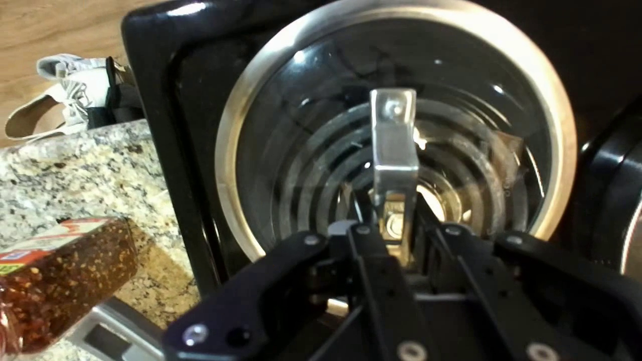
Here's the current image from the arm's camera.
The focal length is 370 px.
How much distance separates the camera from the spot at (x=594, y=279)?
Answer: The camera is 10.0 centimetres from the spot at (x=594, y=279).
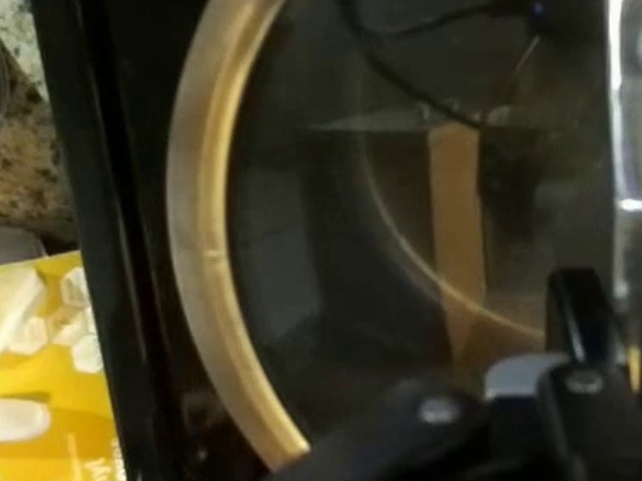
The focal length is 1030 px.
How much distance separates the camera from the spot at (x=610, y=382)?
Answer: The camera is 12.4 centimetres from the spot at (x=610, y=382).
